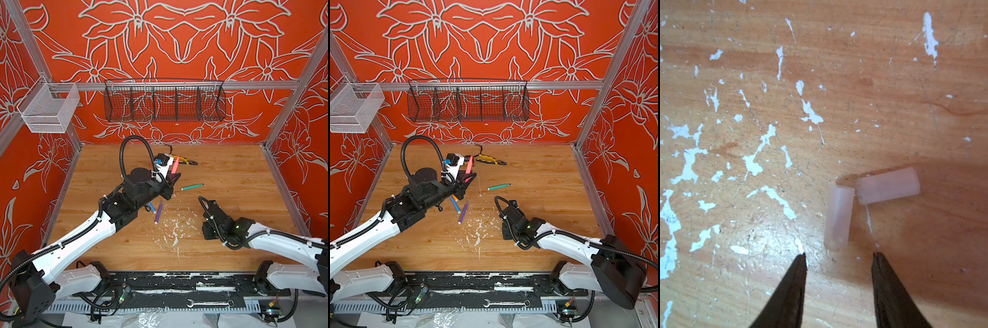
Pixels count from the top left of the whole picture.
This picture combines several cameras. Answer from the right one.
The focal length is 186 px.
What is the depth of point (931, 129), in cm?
11.8
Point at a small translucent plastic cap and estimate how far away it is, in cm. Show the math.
Pixel: (838, 217)
Edges: (833, 249), (843, 186)
Apparent span = sqrt((843 - 833)^2 + (249 - 186)^2) = 64 px
Physical span: about 4.0 cm
Depth = focal length * physical span / apparent span = 186 * 4.0 / 64 = 11.6 cm
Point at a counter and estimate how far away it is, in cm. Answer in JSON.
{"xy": [983, 111], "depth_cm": 11.4}
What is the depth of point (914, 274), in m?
0.116
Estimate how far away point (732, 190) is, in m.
0.137
